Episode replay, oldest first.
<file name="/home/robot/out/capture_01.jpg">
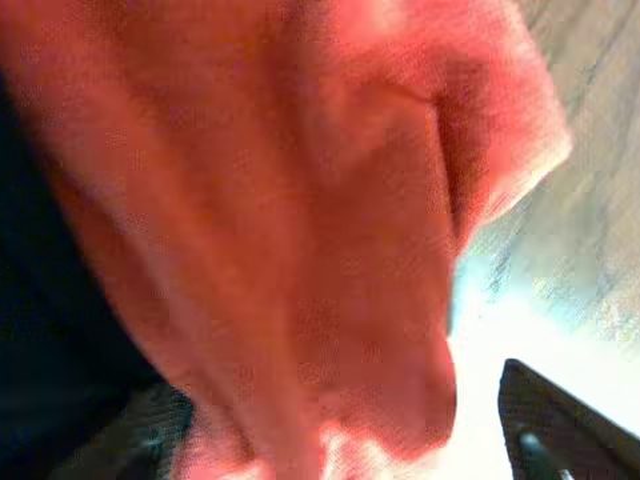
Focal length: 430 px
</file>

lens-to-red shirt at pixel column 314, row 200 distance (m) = 0.094
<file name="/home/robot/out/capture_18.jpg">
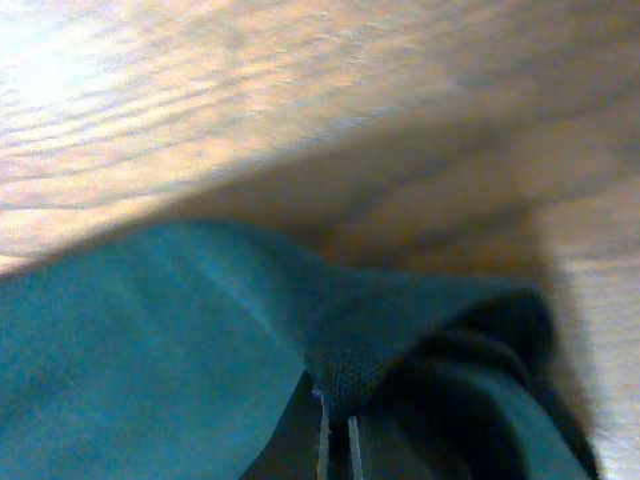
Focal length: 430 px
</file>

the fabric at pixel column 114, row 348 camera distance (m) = 0.194
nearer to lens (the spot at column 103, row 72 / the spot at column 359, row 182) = spot at column 359, row 182
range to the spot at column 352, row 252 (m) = 0.159
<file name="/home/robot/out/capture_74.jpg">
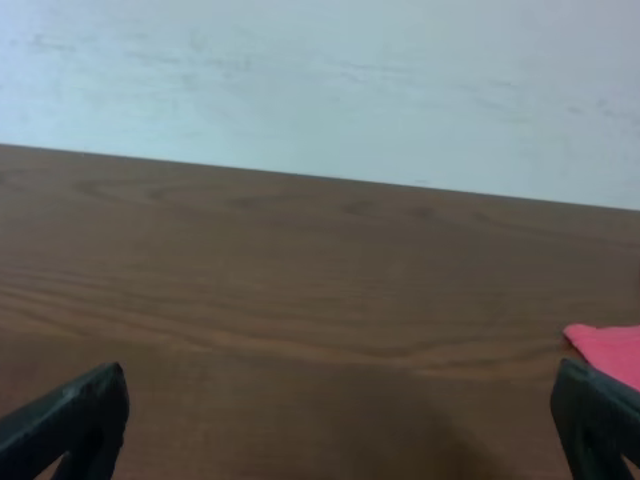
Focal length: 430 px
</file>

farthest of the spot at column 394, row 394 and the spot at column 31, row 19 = spot at column 31, row 19
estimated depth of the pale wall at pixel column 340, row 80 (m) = 0.547
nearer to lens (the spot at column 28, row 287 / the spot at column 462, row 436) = spot at column 462, row 436
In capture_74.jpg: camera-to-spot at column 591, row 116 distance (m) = 0.536
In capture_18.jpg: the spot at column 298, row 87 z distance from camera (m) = 0.160
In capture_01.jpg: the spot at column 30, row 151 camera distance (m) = 0.086
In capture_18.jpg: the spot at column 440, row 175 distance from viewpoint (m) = 0.144
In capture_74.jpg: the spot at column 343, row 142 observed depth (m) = 0.586
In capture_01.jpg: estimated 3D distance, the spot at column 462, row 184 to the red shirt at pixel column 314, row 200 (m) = 0.033
